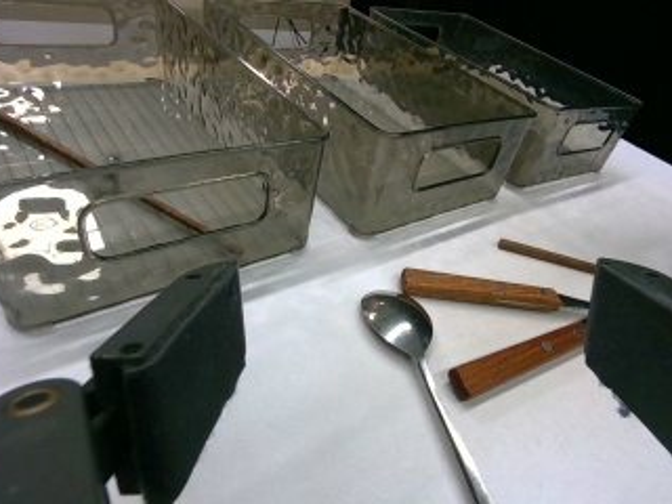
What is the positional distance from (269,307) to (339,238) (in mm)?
76

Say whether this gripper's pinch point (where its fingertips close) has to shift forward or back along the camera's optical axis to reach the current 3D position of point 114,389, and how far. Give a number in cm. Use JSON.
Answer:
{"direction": "back", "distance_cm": 4.8}

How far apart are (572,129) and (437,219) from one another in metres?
0.151

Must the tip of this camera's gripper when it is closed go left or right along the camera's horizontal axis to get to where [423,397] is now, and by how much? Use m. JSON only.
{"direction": "right", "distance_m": 0.021}

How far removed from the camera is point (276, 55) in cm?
31.9

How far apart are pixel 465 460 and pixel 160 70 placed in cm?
39.9

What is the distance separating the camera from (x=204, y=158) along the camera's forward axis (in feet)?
0.664

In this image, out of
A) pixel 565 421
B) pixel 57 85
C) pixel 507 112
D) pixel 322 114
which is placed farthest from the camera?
pixel 57 85

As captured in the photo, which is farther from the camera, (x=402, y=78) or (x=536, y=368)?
(x=402, y=78)

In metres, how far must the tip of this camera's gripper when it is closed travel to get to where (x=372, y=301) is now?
0.145

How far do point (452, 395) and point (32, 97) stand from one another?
373 mm

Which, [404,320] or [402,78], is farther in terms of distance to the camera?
[402,78]

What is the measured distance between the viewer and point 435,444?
0.646ft

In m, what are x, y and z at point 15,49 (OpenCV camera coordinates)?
(-0.237, -0.151, 0.363)

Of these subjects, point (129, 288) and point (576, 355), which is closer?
point (129, 288)

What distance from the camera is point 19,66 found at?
1.214ft

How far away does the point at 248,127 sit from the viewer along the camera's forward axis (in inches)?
12.12

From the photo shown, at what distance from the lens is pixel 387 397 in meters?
0.212

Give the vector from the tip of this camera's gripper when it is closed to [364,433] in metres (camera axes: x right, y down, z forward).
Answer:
(-0.008, 0.071, 0.084)

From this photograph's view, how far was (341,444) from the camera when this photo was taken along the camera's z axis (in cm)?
19.1

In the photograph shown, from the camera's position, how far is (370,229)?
11.74 inches

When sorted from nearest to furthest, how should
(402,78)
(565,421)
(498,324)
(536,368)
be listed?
(565,421) → (536,368) → (498,324) → (402,78)

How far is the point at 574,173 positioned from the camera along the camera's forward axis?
16.64 inches

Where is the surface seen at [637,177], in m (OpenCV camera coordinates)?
(0.330, -0.082, 0.466)

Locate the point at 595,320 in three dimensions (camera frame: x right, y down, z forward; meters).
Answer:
(0.054, 0.014, 0.090)

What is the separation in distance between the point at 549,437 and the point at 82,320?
0.224 metres

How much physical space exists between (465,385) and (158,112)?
32.1 centimetres
